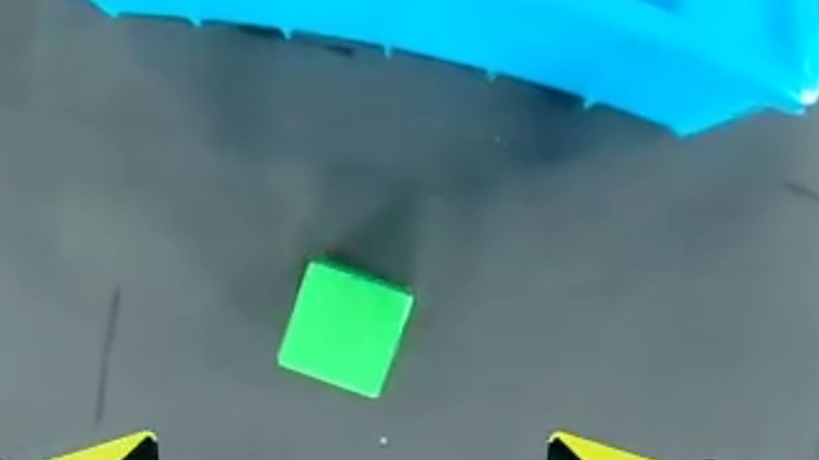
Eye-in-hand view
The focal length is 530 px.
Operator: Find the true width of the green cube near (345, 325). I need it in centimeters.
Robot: 3.0
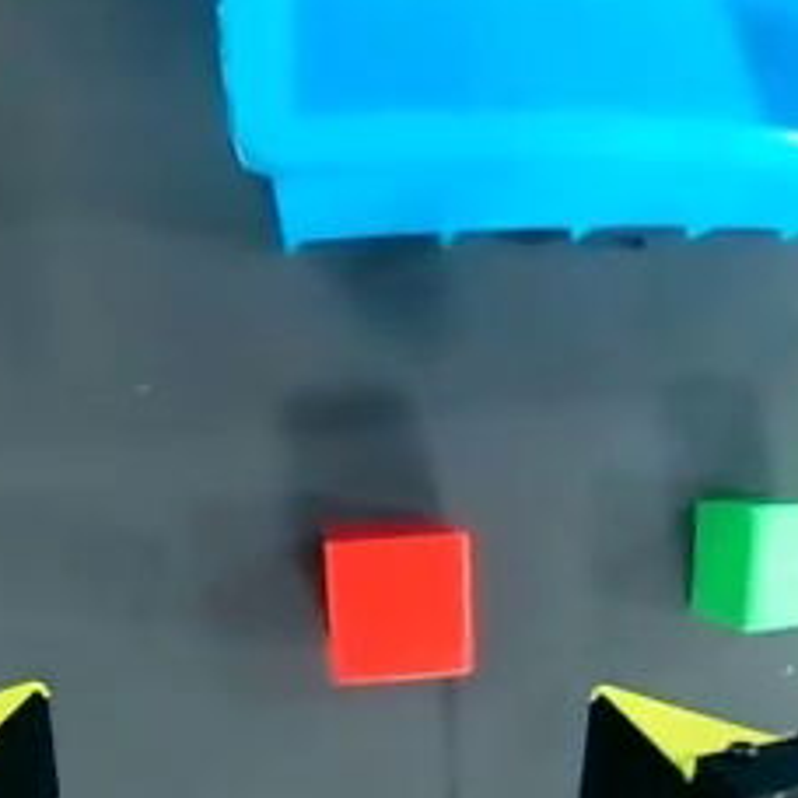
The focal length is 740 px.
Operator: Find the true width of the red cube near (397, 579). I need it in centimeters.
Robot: 2.9
